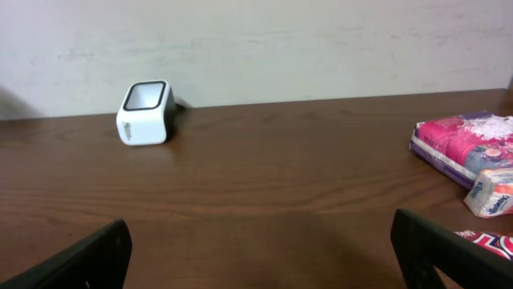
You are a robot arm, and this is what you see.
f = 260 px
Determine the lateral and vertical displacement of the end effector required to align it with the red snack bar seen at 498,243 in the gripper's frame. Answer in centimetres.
22.5 centimetres to the right, 11.2 centimetres down.

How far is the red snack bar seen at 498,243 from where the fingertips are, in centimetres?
27.4 centimetres.

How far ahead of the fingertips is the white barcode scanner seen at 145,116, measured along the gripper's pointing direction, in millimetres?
363 millimetres.

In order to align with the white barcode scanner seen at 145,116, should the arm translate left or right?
Left.

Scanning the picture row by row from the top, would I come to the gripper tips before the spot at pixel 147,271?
Yes.

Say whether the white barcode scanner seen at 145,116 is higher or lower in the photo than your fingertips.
Higher.

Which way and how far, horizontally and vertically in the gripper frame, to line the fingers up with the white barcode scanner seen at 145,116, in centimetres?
19.5 centimetres to the left, 7.6 centimetres down.

